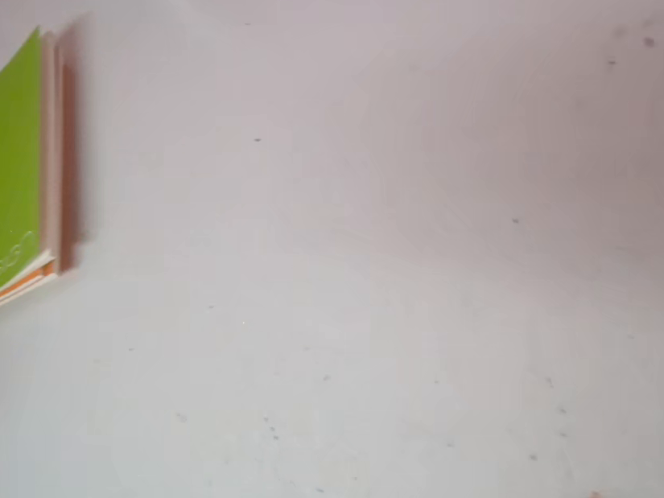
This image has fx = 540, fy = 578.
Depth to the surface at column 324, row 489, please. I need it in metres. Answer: 0.275 m
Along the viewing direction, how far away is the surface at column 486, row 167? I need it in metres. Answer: 0.286 m
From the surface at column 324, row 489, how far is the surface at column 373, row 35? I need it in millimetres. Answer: 253 mm
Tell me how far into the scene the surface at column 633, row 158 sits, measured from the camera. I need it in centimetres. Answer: 25.8 cm
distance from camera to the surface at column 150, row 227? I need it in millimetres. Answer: 389 mm
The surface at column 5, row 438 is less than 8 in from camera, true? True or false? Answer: False
